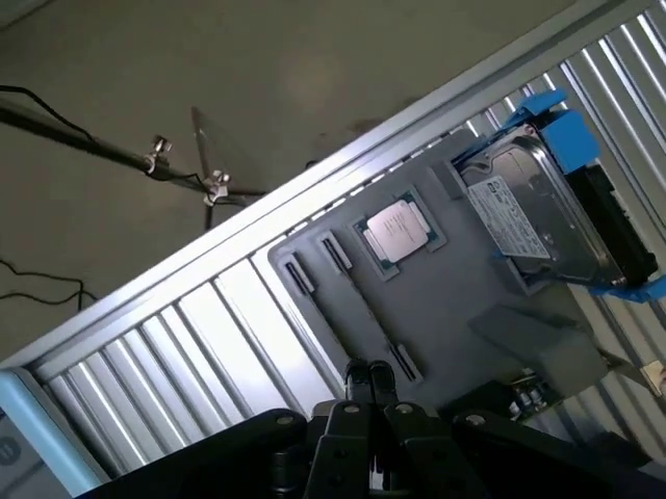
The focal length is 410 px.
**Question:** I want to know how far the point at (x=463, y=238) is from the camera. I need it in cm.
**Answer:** 34.8 cm

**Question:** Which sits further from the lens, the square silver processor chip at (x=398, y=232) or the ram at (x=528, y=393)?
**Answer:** the square silver processor chip

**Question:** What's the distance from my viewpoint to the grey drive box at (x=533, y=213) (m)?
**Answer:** 0.241 m

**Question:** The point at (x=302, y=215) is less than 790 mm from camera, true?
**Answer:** yes

